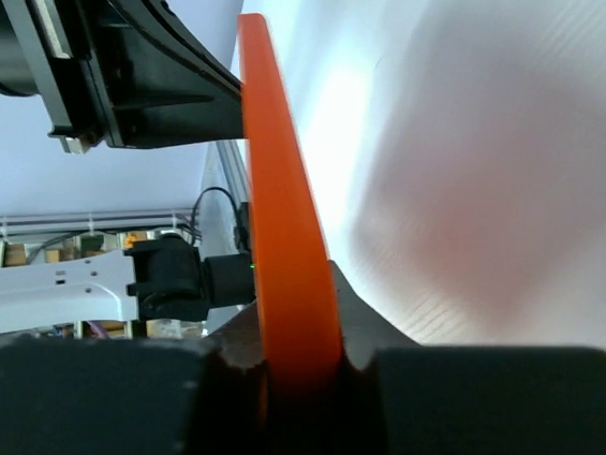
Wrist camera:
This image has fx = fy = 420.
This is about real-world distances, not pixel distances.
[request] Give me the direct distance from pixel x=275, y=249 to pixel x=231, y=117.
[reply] 16.1 cm
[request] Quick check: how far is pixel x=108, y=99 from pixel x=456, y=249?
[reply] 19.3 cm
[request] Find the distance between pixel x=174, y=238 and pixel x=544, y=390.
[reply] 48.0 cm
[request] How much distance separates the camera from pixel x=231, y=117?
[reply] 22.3 cm
